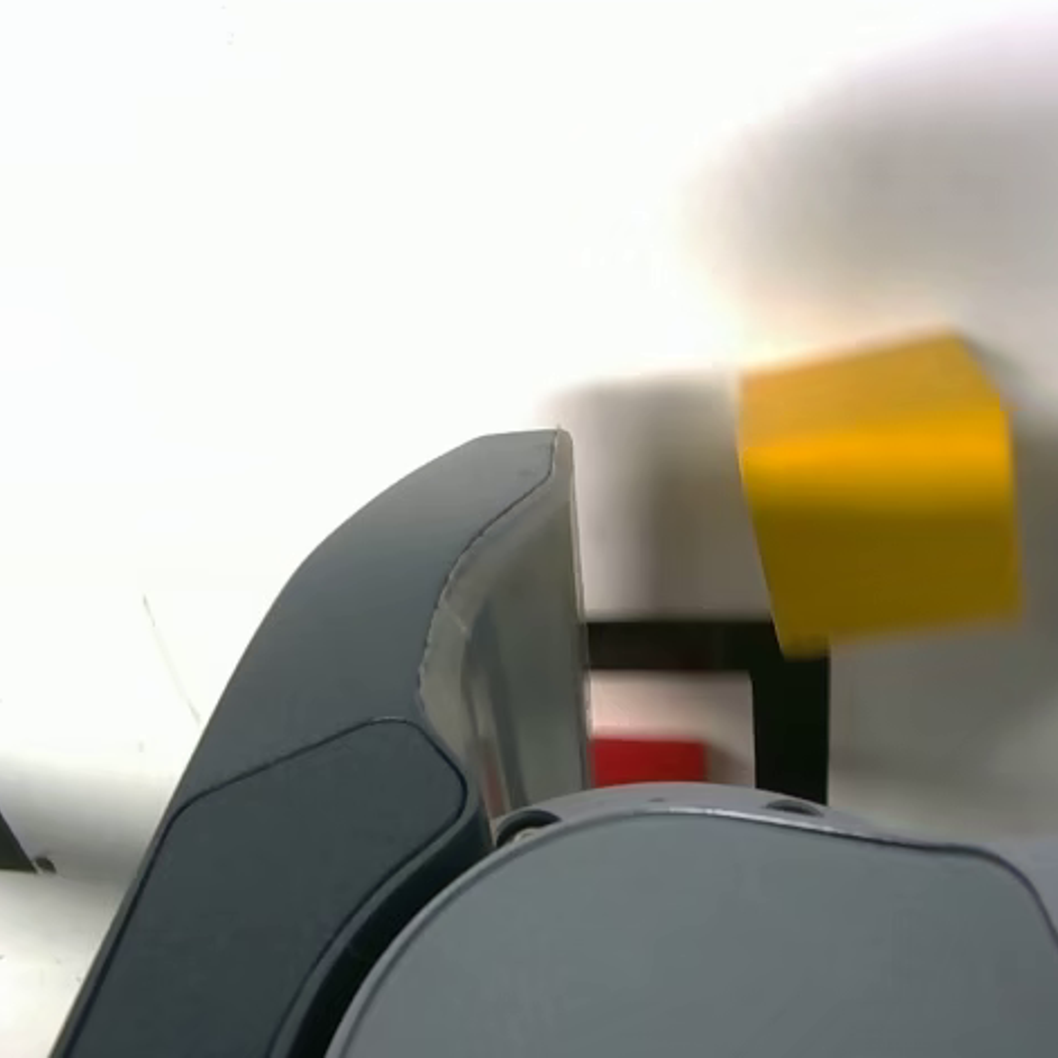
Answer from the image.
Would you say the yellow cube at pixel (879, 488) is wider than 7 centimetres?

no

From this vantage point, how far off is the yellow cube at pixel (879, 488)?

13.8 centimetres

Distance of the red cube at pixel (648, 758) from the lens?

22.8 centimetres

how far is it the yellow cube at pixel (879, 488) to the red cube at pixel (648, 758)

11.5 centimetres

